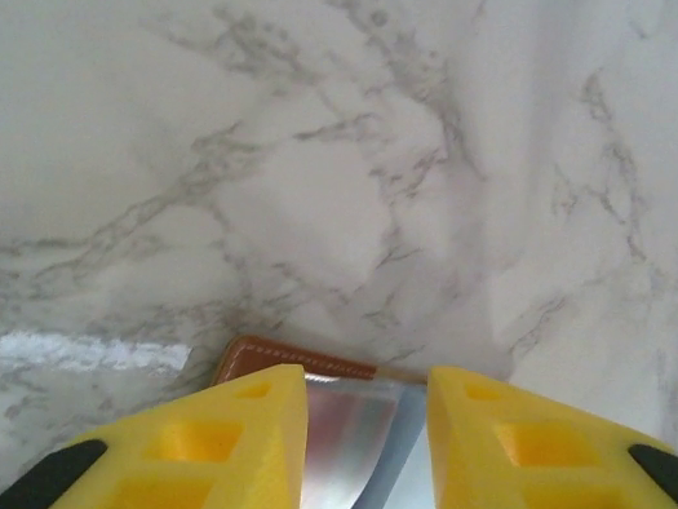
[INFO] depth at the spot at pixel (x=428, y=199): 17.0 centimeters
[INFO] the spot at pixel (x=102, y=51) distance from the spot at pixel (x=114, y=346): 6.9 centimeters
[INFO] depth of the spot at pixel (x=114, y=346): 12.8 centimeters
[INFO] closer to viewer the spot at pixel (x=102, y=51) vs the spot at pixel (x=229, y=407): the spot at pixel (x=229, y=407)
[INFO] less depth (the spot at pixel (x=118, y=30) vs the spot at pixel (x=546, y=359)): the spot at pixel (x=118, y=30)
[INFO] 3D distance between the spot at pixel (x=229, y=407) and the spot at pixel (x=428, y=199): 11.3 centimeters
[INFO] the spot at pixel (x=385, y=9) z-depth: 13.9 centimeters
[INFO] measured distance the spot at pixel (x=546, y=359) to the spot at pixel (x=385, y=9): 18.3 centimeters
